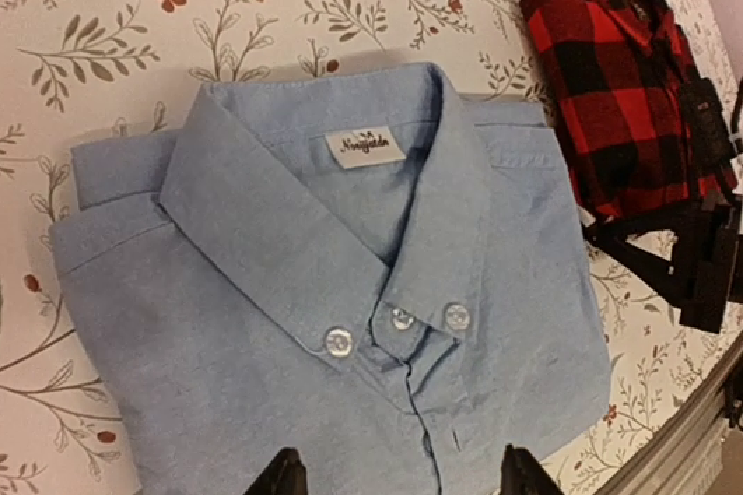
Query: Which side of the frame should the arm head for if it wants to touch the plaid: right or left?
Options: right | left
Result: right
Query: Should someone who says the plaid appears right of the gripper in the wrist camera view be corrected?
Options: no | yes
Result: no
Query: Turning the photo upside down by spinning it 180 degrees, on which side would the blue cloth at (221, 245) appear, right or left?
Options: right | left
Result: right
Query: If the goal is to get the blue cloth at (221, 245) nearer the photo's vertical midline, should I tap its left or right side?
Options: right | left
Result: left
